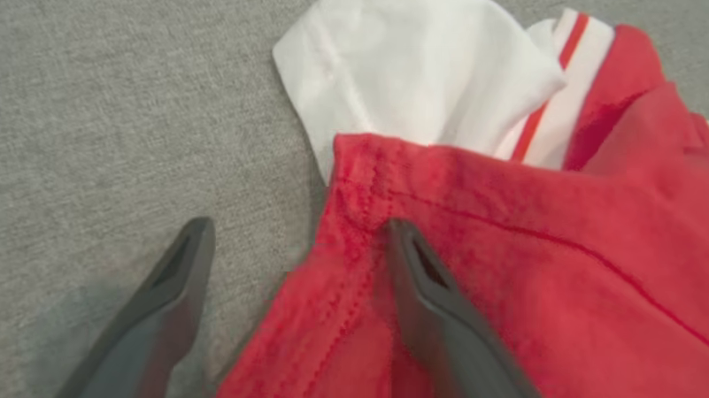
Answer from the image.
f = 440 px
- Distance from camera: which is greater, point (158,314) or point (562,148)?
- Point (562,148).
- Under 130 millimetres from the camera, point (457,362)? Yes or no?
- Yes.
- If I'm looking through this camera, how far away is point (106,161)?
- 101 millimetres.
- Tell me the distance between the camera and point (391,189).
- 108 millimetres.
